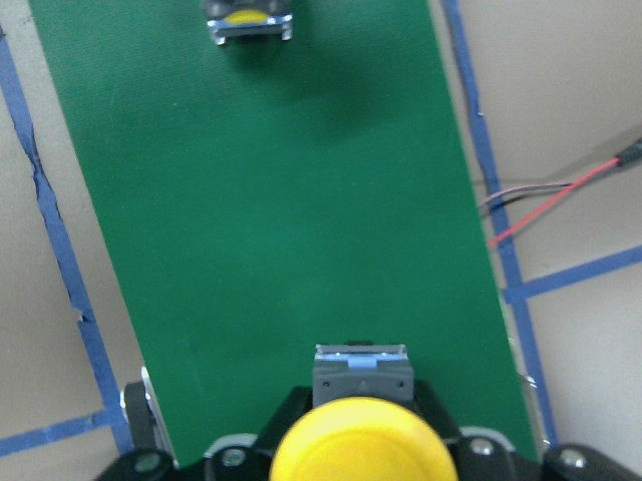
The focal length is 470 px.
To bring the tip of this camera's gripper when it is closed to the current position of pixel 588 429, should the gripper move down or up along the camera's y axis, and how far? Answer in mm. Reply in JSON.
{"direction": "down", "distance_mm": 58}

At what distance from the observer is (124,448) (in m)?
0.262

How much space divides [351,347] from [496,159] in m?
0.170

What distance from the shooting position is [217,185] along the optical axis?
0.184 metres

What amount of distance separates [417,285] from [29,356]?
0.702ft

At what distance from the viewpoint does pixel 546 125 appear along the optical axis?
0.267 metres

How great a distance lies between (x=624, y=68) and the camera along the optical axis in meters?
0.268

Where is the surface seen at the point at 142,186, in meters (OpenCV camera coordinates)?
(-0.070, -0.021, 0.182)

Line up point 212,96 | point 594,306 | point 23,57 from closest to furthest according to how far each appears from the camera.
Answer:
point 212,96 → point 23,57 → point 594,306

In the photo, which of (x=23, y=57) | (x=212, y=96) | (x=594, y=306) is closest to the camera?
(x=212, y=96)

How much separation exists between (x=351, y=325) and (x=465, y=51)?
171mm

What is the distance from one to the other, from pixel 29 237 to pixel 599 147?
0.323 meters

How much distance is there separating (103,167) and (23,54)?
11.9cm

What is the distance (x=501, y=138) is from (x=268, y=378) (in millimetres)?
185

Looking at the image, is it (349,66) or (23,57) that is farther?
(23,57)

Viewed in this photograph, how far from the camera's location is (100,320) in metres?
0.256

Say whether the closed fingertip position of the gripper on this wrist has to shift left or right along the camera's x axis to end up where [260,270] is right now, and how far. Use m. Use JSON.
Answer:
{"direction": "left", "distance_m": 0.037}

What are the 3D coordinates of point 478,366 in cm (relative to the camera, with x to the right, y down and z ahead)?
(6.6, 5.4, 19.8)

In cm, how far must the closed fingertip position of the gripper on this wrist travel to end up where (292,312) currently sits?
4.9

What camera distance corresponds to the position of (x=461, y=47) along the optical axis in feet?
0.856

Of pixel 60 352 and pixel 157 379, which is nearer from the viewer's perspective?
pixel 157 379

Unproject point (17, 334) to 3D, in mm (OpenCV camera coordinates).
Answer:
(-166, 51, 253)

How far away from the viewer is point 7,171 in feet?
0.809

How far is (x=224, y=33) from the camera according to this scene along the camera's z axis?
16.7 centimetres

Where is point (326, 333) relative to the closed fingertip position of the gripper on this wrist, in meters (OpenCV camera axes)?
(-0.010, -0.019, 0.033)

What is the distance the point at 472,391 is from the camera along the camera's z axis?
0.654ft

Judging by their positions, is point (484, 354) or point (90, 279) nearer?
point (484, 354)
